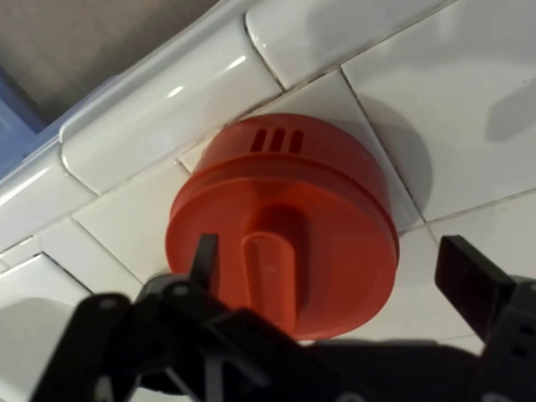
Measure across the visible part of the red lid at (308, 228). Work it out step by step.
Real span ~ 10.8 cm
Edges: (194, 174), (395, 270)
Apparent span = sqrt((395 - 194)**2 + (270 - 174)**2) = 223 px
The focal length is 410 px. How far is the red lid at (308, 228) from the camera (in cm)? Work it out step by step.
Distance = focal length * real span / apparent span = 410 * 10.8 / 223 = 19.9 cm
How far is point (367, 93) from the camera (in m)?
0.21
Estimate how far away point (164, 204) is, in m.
0.28
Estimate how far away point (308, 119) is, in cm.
21.8
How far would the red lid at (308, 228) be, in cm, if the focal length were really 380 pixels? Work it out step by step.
Distance = focal length * real span / apparent span = 380 * 10.8 / 223 = 18.4 cm
